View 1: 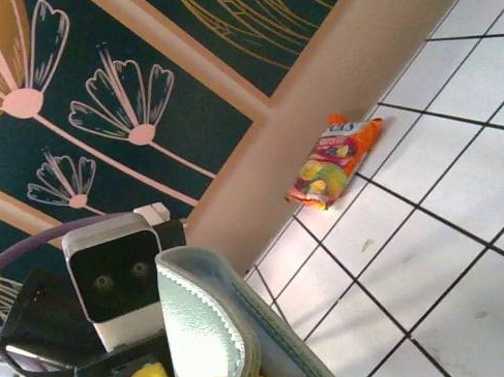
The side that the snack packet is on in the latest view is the right.
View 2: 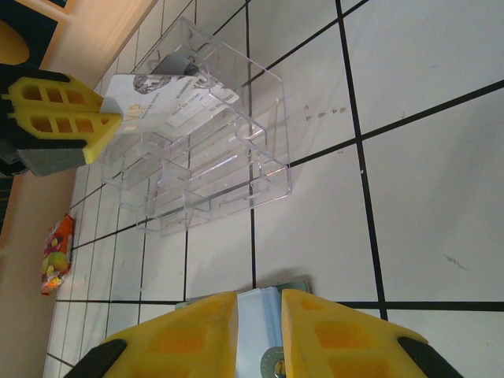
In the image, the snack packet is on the left.
